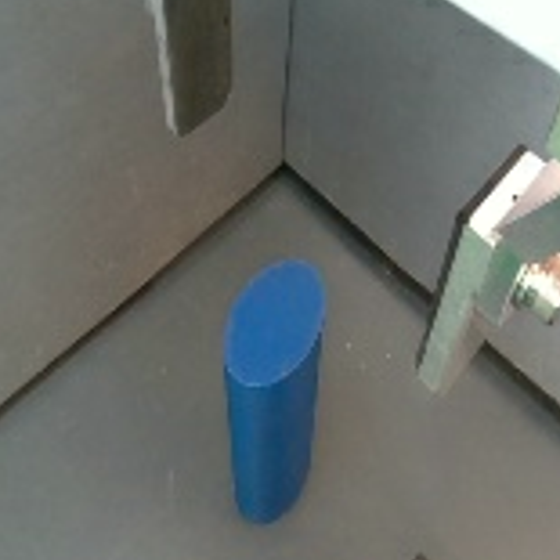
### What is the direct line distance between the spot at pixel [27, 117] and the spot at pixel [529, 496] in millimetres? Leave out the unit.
318

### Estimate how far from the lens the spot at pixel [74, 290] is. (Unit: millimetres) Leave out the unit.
336

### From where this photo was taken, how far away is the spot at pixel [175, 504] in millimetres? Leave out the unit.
294

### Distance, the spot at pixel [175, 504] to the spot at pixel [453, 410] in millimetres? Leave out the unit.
162

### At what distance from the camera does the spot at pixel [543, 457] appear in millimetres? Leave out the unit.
311

